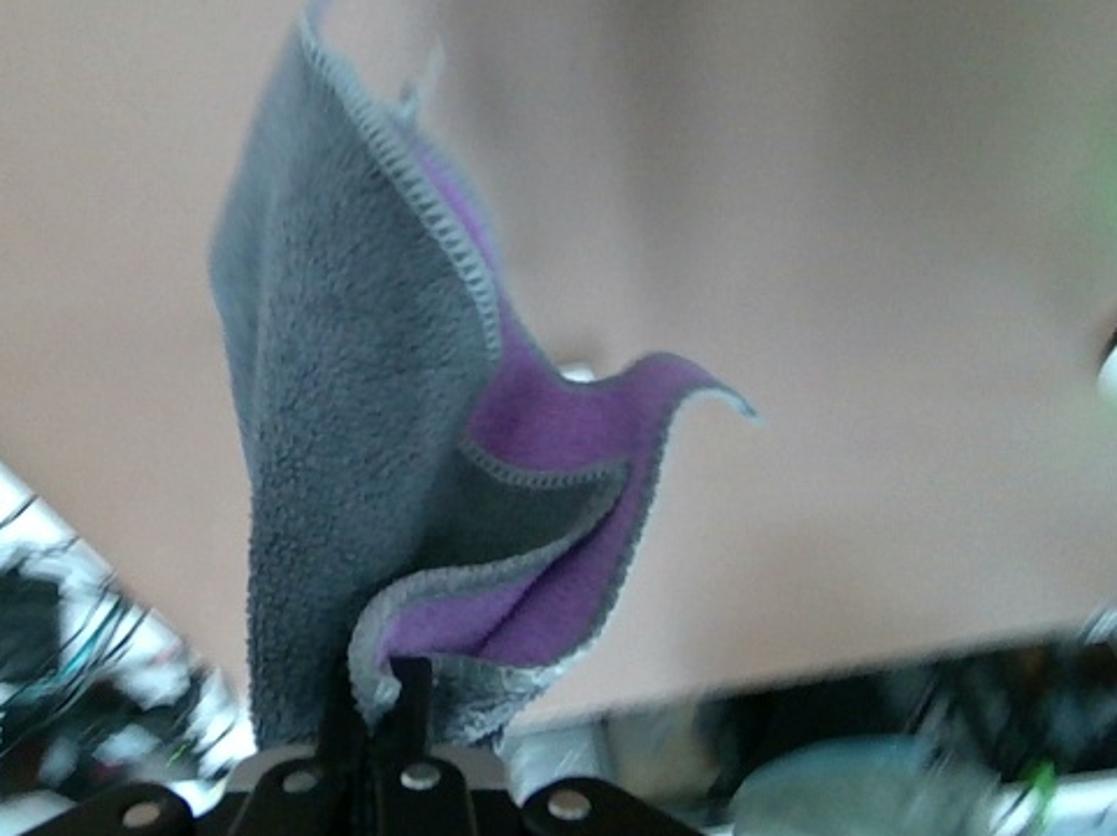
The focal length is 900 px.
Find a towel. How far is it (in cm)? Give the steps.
Position in the image: (451, 495)
Endpoints: (212, 255), (577, 655)
Size in pixels = √((577 - 212)² + (655 - 255)²) = 542 px
Actual size ≈ 10.2 cm
Depth = focal length · actual size / size in pixels = 900 · 10.2 / 542 = 16.9 cm
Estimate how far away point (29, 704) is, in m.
1.033
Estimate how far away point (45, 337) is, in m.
0.636
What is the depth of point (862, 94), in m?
0.544
